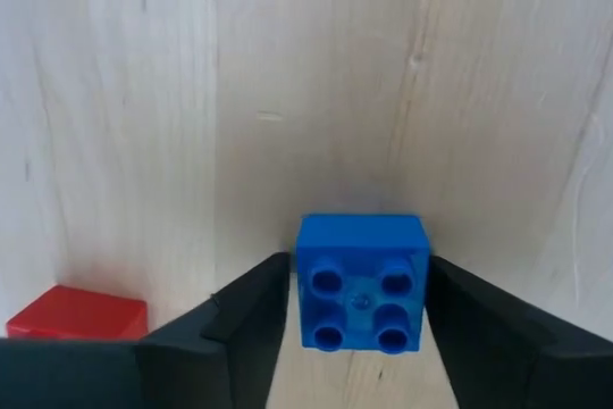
Q1. If this photo were printed as a transparency, would the red block at pixel (76, 312) appear on the right or left when viewed face-up?
A1. left

Q2. Would a robot that believes the square blue block at pixel (360, 285) is further left than the red block at pixel (76, 312) in this view be mistaken?
A2. yes

